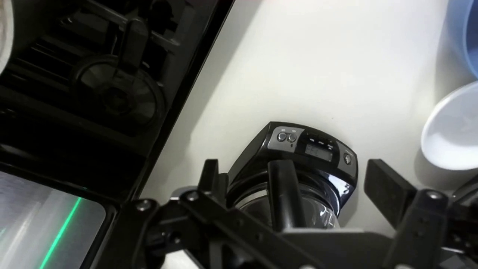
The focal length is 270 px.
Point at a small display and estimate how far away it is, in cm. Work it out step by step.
Location: (318, 151)
Opposite edges: (305, 148), (332, 157)
Span in the image = sqrt((332 - 305)^2 + (157 - 148)^2) = 28 px
Real span: about 3.8 cm
Depth = focal length * real span / span in the image = 270 * 3.8 / 28 = 36.6 cm
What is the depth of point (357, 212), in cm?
47.0
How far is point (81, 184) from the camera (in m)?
0.330
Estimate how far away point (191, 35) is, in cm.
27.2
